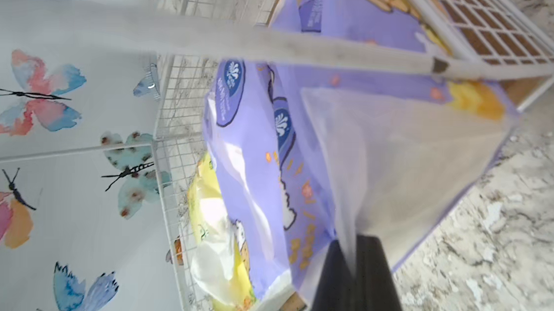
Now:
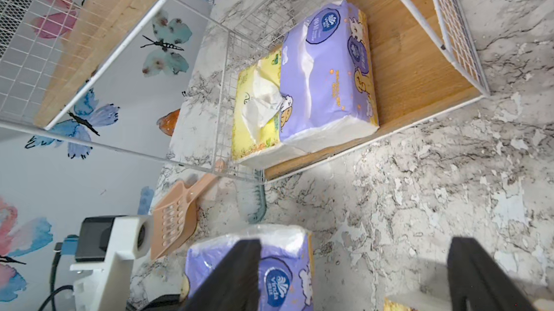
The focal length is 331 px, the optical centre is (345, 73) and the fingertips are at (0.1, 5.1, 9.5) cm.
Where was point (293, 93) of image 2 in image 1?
[241, 215]
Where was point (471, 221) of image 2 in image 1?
out of view
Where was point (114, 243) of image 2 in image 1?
out of view
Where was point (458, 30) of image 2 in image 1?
out of view
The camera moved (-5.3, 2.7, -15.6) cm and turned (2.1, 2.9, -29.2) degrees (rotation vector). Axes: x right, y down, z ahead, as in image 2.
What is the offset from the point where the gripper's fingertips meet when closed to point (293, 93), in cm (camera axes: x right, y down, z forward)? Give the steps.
Match in image 1: (241, 215)
Lens distortion: small
Without the rotation = (241, 215) rotated by (-2.1, -2.9, 29.2) degrees = (160, 156)
Shift in x = 160 - 293 = -133 px
Pixels from centre = 160 - 345 = -185 px
Depth = (focal length * move right - pixels from centre * move ahead) / shift = (331 * (-5.3) - (-185) * (-15.6)) / (-133) = (-1754.3 - 2886) / (-133) = -4640.3 / (-133) = 34.9 cm
Right of the camera = (x - centre x) * depth / focal length = (293 - 345) * 34.9 / 331 = -5.5 cm
Down from the camera = (y - centre y) * depth / focal length = (93 - 73) * 34.9 / 331 = 2.1 cm
Offset = (right, down, depth) - fingertips = (-5.5, 2.1, 34.9) - (0.1, 5.1, 9.5) = (-5.6, -3.0, 25.4) cm
Between the fingers? no
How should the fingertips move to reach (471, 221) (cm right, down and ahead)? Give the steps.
Match in image 1: out of view, so can't triangulate
Depth ≈ 27.2 cm
Right of the camera ≈ 10.4 cm
Down from the camera ≈ 11.4 cm
Offset = (right, down, depth) - fingertips = (10.4, 11.4, 27.2) - (0.1, 5.1, 9.5) = (10.3, 6.3, 17.7) cm
Between the fingers? no
